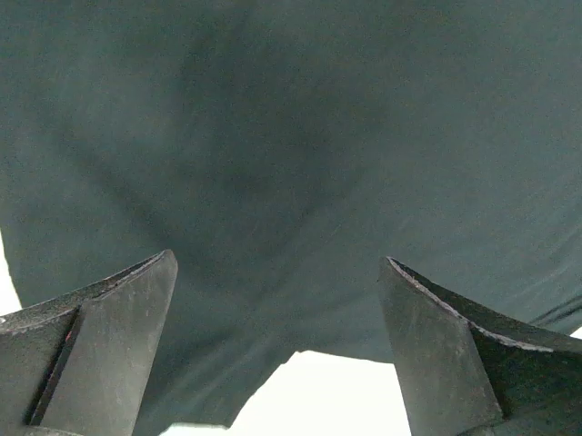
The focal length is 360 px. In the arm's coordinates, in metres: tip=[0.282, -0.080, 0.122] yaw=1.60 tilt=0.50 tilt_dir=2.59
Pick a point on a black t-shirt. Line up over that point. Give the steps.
Black t-shirt: pixel (284, 143)
Where the gripper would land: (236, 175)
Gap right in the picture ≈ 0.034 m
Gap up in the picture ≈ 0.020 m
Picture right, in the arm's axes = (cos(yaw), sin(yaw)) = (cos(1.60), sin(1.60)) = (-0.029, 1.000)
Picture up, in the arm's axes = (-sin(yaw), cos(yaw)) = (-1.000, -0.029)
Move = gap right * picture right + gap up * picture up = 0.034 * (-0.029, 1.000) + 0.020 * (-1.000, -0.029) = (-0.021, 0.033) m
New position = tip + move = (0.282, -0.080) + (-0.021, 0.033) = (0.261, -0.047) m
Distance to move = sqrt((-0.021)^2 + 0.033^2) = 0.039 m
Lined up already (within 0.02 m)? 0.039 >= 0.02, so no
